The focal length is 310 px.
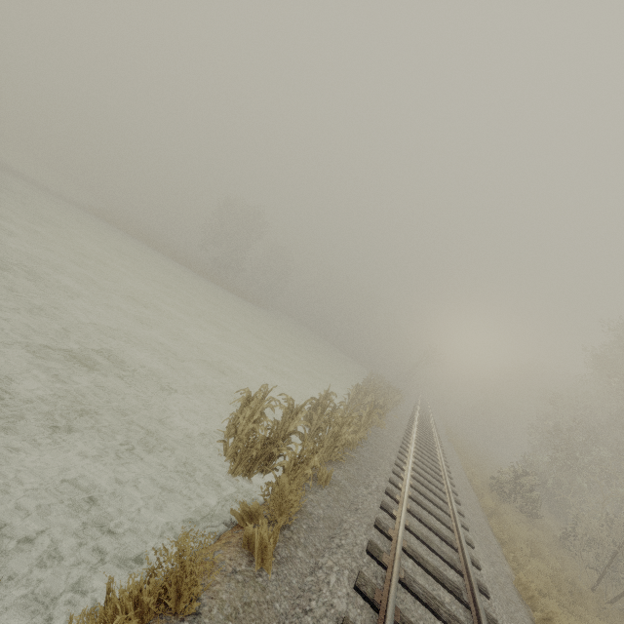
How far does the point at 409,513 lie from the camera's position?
7.75 meters

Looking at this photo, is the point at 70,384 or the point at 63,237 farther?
the point at 63,237

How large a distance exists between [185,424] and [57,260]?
10.5m

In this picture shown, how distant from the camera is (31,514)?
381 centimetres

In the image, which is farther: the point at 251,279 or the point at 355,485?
the point at 251,279

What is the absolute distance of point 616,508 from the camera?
1973 cm

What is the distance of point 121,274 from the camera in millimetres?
17375

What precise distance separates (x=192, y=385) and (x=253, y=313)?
1059 inches

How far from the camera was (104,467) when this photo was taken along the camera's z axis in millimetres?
5035

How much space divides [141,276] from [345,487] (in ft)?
60.7

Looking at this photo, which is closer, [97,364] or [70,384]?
[70,384]

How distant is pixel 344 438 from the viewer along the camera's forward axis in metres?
8.62

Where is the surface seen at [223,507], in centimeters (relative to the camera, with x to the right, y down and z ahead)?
(-162, 358, 571)

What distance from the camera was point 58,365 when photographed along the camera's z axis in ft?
22.0

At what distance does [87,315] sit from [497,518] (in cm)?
1840

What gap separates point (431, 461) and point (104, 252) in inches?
885

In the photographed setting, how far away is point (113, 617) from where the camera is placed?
8.86ft

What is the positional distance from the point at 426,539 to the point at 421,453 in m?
8.59

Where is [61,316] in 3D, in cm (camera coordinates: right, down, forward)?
(-706, 12, 881)

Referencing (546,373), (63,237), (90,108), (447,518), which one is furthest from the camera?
(90,108)

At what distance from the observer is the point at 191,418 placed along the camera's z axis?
25.8 ft

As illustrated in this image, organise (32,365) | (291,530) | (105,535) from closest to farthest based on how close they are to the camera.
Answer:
1. (105,535)
2. (291,530)
3. (32,365)
